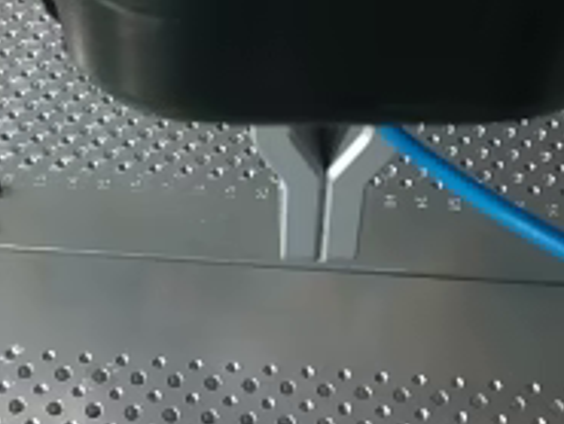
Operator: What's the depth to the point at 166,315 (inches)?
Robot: ~20.4 in
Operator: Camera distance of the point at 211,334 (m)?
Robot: ~0.511 m
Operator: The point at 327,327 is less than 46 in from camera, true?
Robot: yes
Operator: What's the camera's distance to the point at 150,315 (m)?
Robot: ~0.517 m
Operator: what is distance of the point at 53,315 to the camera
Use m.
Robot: ~0.514 m
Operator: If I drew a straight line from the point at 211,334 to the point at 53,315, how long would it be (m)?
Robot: ~0.089 m
